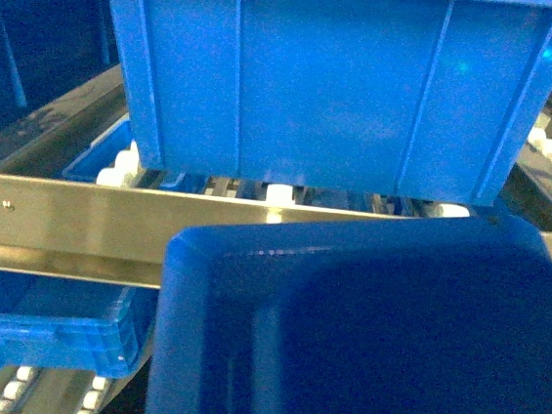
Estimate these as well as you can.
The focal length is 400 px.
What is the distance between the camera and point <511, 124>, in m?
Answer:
approx. 0.284 metres
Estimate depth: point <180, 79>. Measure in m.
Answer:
approx. 0.291 metres
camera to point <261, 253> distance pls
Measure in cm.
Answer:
approx. 7.4 centimetres
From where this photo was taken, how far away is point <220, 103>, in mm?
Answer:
approx. 297 millimetres
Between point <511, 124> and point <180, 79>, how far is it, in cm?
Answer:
approx. 24.5 centimetres
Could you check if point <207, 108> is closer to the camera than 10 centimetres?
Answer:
nope
